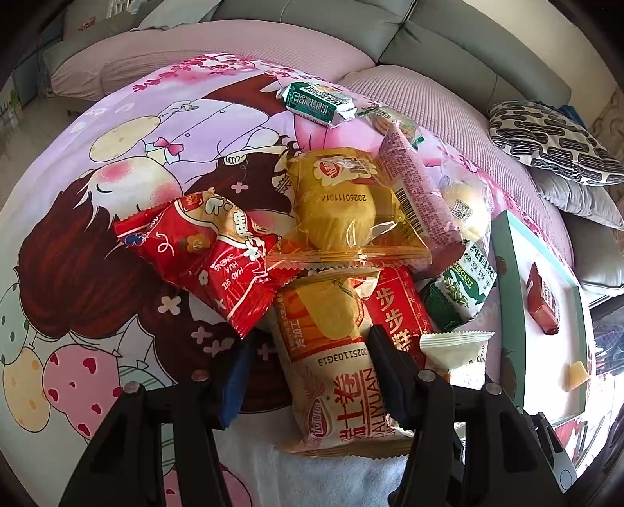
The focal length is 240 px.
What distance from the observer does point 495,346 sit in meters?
0.151

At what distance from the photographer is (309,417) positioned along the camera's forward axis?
0.080m

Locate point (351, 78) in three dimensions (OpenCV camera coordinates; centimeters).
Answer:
(8.3, -36.8, 40.0)

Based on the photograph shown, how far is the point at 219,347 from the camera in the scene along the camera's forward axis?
0.359 ft

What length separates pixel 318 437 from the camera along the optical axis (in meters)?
0.075

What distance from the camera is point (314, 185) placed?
0.118 m

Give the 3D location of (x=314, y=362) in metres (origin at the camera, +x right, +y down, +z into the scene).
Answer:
(0.001, 0.043, 0.087)

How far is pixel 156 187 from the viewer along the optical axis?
136 mm

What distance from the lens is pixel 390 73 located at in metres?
0.469

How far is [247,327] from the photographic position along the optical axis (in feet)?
0.287

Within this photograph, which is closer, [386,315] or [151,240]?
[151,240]

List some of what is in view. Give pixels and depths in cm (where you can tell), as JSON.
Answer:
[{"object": "beige cake packet", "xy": [335, 363], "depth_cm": 8.5}, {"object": "red crinkled packet", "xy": [198, 254], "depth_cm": 9.4}, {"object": "cartoon-print cloth", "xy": [116, 164], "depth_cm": 13.0}, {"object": "yellow transparent packet", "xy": [339, 207]}, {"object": "small green-and-silver packet", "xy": [318, 102], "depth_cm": 19.2}]

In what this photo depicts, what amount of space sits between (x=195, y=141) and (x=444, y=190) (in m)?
0.209

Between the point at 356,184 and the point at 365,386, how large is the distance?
0.088 metres

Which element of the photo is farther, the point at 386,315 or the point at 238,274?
the point at 386,315

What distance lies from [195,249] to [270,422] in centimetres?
9.0

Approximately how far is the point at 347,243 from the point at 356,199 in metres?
0.020
